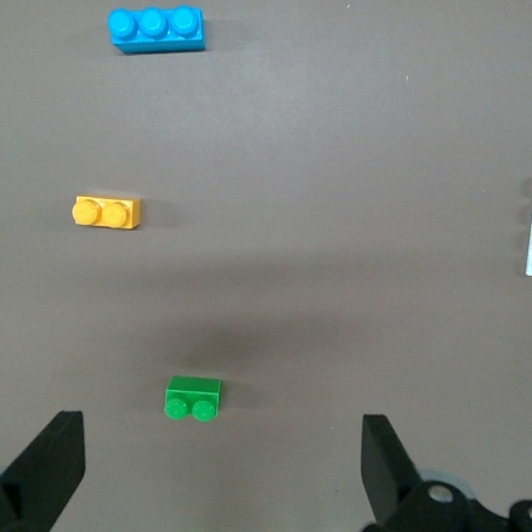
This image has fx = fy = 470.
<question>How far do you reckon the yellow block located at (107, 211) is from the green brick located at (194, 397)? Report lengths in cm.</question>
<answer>Around 23.9cm.</answer>
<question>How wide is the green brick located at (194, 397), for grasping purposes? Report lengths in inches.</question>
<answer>Around 1.8in.</answer>
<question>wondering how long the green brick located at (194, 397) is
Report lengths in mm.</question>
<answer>Around 66mm.</answer>
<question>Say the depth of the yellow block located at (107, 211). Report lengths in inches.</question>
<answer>Around 20.0in.</answer>
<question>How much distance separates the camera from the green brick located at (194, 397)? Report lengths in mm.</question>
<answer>Around 558mm.</answer>
